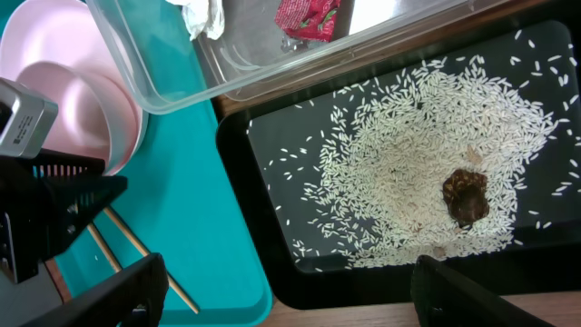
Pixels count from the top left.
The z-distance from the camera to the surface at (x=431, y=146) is 23.3 centimeters.
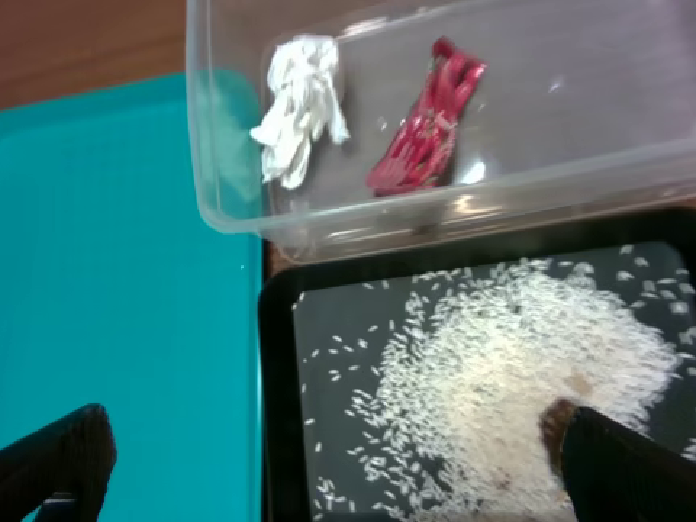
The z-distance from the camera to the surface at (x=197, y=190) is 25.1 centimeters.
